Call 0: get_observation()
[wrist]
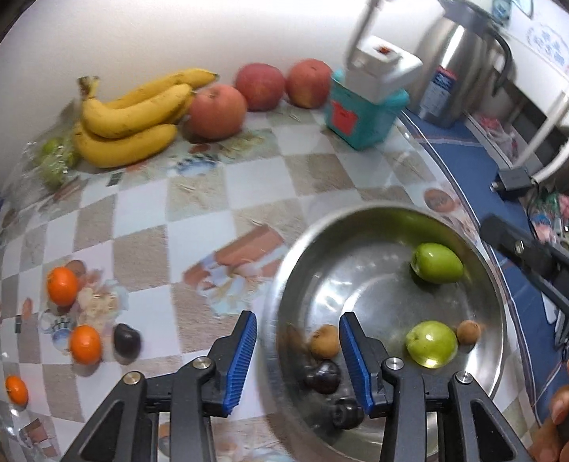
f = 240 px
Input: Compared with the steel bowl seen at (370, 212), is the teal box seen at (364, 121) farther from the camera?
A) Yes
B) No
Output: A) Yes
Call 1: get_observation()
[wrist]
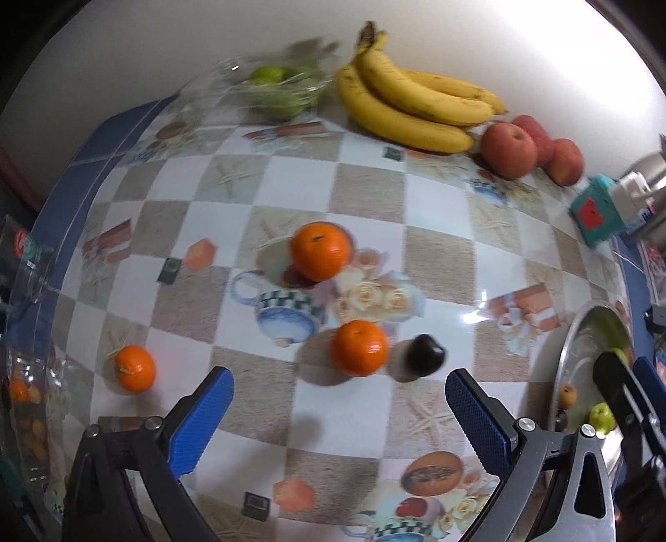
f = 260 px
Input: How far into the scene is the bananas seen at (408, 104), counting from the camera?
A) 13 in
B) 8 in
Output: B) 8 in
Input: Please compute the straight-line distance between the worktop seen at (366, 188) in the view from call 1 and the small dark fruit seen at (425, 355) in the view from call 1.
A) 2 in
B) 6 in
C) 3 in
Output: B) 6 in
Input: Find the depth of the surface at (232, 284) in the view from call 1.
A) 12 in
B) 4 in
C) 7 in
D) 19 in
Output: C) 7 in
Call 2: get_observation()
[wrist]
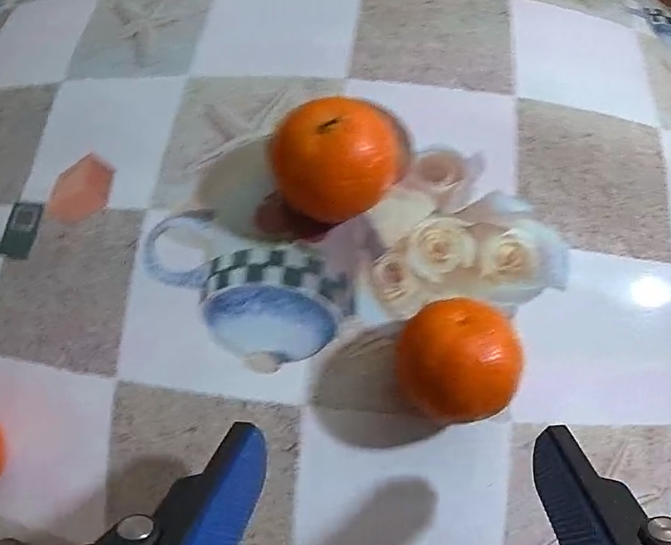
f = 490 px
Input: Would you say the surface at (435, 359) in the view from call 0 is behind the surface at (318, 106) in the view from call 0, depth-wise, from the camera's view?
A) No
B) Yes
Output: A) No
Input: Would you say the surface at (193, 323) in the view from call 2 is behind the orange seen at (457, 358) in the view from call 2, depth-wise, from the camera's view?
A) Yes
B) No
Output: A) Yes
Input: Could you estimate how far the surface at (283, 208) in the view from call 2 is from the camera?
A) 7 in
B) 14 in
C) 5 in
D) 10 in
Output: A) 7 in
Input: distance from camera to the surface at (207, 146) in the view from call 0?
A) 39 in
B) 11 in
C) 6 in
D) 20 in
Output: B) 11 in
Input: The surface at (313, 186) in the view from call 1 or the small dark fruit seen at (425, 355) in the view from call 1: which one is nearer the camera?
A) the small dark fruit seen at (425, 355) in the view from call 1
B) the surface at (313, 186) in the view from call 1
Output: A) the small dark fruit seen at (425, 355) in the view from call 1
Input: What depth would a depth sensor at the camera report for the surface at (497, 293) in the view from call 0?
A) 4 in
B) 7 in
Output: B) 7 in
